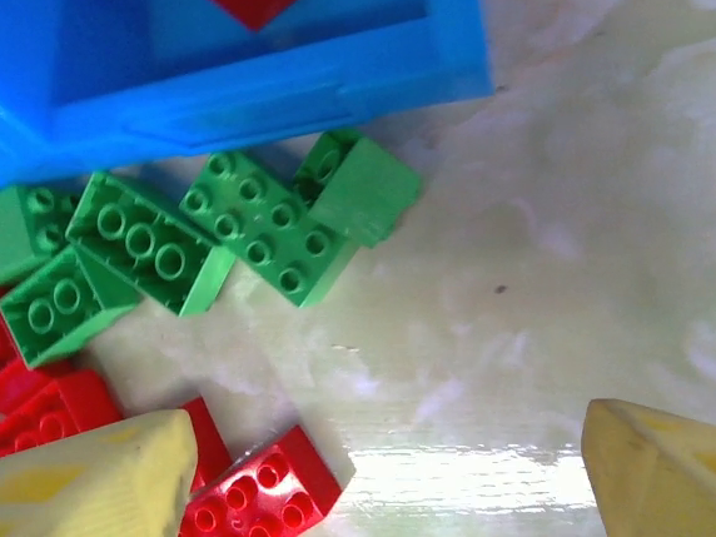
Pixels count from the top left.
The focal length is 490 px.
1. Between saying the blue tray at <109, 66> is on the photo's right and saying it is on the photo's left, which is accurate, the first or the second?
The second
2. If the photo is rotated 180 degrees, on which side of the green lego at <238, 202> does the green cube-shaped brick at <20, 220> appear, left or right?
Right
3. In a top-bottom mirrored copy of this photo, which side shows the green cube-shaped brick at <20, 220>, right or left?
Left
